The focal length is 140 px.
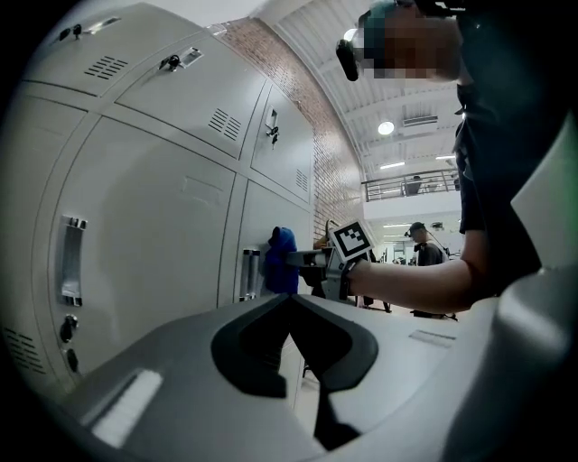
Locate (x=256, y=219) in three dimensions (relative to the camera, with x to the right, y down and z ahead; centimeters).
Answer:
(-7.0, -2.0, 28.5)

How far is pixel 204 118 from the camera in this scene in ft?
0.64

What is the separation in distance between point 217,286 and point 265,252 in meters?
0.13

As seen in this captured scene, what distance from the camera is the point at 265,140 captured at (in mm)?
324

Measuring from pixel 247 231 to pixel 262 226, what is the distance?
0.04 m

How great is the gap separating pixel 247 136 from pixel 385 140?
219.80 inches

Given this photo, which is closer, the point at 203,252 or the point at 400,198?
the point at 203,252

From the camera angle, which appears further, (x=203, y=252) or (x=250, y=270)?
(x=250, y=270)

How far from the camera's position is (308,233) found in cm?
45.2

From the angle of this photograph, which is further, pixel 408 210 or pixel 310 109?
pixel 408 210

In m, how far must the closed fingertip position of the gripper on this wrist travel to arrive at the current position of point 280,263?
0.18

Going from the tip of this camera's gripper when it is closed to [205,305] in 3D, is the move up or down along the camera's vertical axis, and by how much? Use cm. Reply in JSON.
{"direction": "down", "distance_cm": 7.0}

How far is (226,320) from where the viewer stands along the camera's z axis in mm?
63

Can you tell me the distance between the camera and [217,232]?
21.5cm

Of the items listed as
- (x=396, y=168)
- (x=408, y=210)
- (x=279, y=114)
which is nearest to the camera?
(x=279, y=114)

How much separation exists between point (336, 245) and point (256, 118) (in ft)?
1.24

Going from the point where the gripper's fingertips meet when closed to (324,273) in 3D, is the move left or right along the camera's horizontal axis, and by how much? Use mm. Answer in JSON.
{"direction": "right", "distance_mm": 67}

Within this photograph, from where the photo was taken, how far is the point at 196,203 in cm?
19.0

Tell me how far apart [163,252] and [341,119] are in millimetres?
5106

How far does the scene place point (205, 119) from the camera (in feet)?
0.64

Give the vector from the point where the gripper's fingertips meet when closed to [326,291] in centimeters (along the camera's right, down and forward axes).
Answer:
(6.7, 7.0, 14.2)

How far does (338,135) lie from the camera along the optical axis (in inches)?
110.95

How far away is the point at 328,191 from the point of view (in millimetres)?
1827

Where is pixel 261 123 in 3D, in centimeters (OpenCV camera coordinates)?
(-7.6, -29.3, 31.6)

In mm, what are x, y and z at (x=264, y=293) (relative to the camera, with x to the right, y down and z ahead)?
(-55, 144, 282)

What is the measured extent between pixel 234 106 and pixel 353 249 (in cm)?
41.2

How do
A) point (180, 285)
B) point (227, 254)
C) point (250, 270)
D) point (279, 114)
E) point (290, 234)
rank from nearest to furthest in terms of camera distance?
point (180, 285) < point (227, 254) < point (250, 270) < point (290, 234) < point (279, 114)
